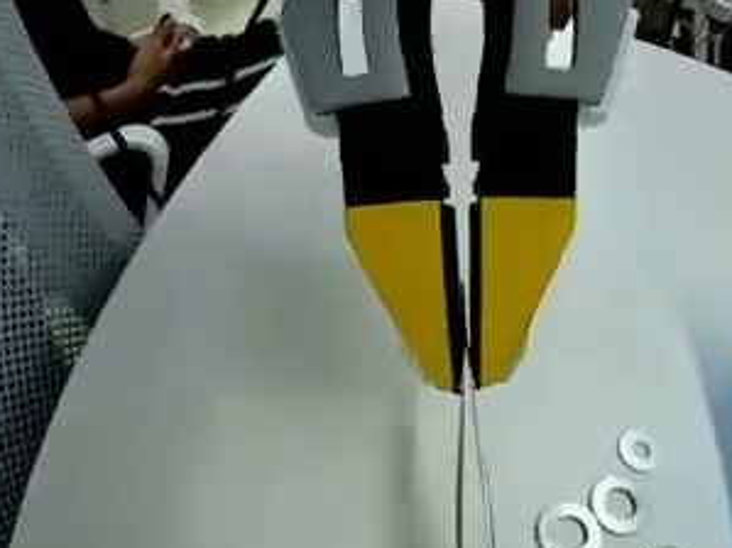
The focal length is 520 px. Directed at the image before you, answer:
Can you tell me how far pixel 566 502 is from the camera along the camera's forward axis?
0.426ft

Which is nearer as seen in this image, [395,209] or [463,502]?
[395,209]

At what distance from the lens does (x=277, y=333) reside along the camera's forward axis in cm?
17.5

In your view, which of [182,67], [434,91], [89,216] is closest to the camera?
[434,91]

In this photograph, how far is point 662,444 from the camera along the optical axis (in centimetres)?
14.4

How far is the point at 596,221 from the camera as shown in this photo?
0.766 ft

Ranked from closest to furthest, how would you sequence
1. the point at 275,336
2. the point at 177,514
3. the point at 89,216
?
the point at 177,514, the point at 275,336, the point at 89,216

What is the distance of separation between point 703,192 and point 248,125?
27.7cm

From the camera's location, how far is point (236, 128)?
282 millimetres

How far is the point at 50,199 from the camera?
180 millimetres

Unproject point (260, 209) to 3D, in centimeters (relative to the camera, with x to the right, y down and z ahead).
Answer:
(-4.7, -2.9, 22.6)

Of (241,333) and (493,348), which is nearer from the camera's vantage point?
(493,348)

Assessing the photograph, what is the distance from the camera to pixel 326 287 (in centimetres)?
19.2

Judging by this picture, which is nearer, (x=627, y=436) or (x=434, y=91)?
(x=434, y=91)

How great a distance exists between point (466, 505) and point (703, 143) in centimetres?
35.0

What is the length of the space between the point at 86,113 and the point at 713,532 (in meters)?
0.735

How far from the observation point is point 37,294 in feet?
0.596

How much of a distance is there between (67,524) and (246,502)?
0.191 ft

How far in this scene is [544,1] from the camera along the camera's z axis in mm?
95

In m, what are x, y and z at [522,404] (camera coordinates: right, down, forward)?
(0.050, 0.042, 0.156)

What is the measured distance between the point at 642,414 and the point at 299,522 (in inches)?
4.65

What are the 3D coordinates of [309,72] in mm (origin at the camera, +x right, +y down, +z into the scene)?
(-14, -44, 106)

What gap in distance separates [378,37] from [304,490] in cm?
11.5
